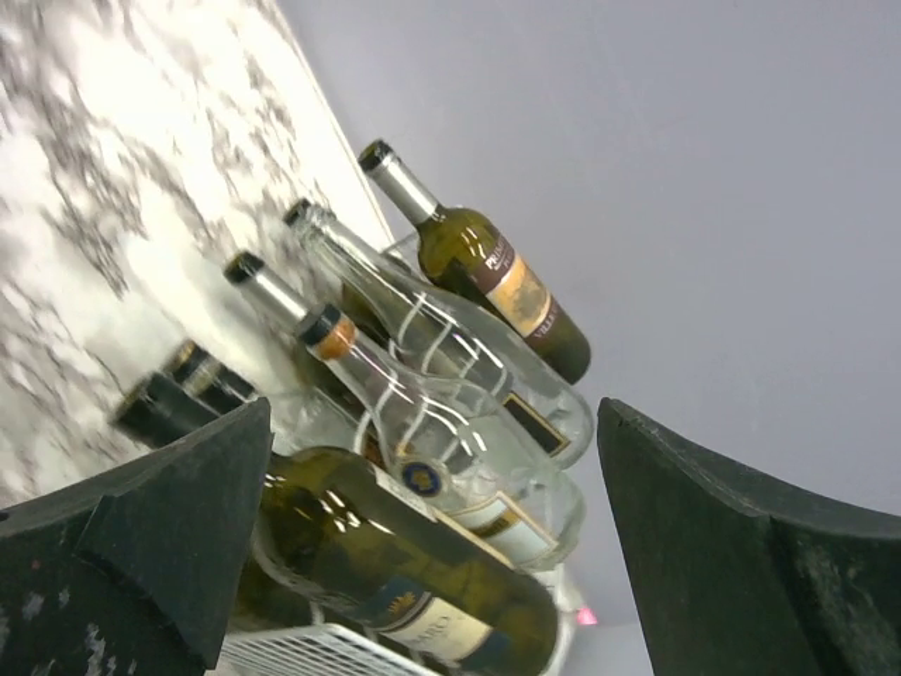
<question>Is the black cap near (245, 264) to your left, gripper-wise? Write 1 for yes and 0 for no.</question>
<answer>1</answer>
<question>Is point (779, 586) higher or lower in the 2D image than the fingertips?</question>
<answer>lower</answer>
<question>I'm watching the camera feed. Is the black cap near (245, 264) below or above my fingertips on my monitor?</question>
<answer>above</answer>
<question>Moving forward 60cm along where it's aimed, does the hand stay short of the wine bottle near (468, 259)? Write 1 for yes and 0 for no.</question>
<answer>0</answer>
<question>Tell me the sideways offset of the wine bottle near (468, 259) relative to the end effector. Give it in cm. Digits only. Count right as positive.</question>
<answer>1.8</answer>
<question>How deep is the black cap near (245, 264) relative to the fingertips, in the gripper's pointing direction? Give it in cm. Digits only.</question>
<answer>22.9</answer>
